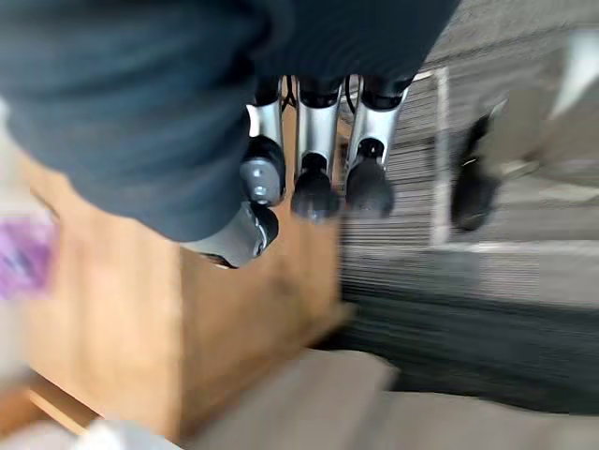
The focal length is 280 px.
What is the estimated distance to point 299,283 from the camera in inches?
18.69

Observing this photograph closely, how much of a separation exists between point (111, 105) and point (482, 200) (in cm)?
55.1

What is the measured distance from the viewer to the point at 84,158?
1.89 inches

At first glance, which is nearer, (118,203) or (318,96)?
(118,203)

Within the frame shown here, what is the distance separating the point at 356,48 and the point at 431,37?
0.060 feet

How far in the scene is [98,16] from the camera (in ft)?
0.11

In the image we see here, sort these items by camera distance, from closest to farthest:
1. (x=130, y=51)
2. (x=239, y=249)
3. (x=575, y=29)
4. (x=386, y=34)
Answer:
1. (x=130, y=51)
2. (x=386, y=34)
3. (x=239, y=249)
4. (x=575, y=29)

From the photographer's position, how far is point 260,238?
105mm

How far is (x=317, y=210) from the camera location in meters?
0.12

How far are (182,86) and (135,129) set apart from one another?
10mm

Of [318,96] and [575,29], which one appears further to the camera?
[575,29]

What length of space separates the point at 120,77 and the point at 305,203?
81mm

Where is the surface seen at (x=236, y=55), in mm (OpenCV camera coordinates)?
(-10, -31, 49)

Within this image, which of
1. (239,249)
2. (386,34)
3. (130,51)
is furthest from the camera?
(239,249)

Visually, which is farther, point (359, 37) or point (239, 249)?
point (239, 249)

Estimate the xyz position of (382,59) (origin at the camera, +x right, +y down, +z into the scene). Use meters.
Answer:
(0.021, -0.041, 0.066)

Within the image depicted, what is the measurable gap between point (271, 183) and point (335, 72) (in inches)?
1.79

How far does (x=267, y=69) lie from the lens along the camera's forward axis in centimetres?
6.0

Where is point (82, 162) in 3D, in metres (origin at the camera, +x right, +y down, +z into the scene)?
(-0.036, -0.013, 0.049)

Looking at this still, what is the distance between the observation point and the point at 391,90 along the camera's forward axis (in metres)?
0.09

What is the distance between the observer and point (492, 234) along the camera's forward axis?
1.555 ft

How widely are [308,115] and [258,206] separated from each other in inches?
1.57

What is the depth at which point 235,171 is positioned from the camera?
64 millimetres
